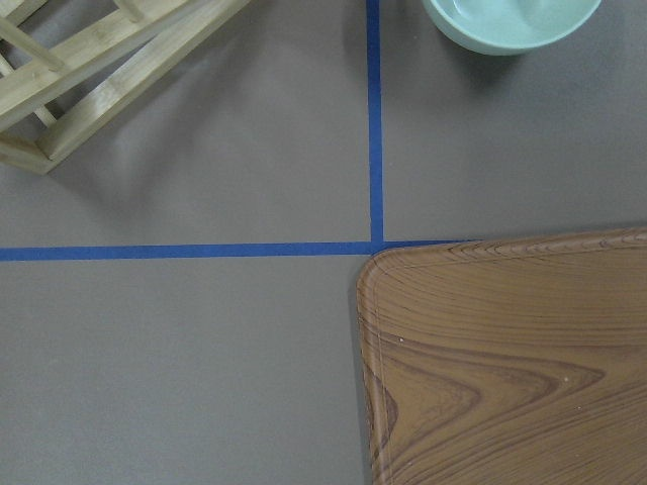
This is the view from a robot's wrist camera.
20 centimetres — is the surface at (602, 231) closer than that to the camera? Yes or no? No
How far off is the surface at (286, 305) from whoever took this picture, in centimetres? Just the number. 37
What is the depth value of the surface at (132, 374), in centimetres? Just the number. 37
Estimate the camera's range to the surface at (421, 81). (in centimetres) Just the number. 38
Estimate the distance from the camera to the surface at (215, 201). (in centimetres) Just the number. 37
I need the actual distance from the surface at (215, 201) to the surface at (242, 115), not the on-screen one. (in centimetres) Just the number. 7
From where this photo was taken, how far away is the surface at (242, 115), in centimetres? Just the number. 37
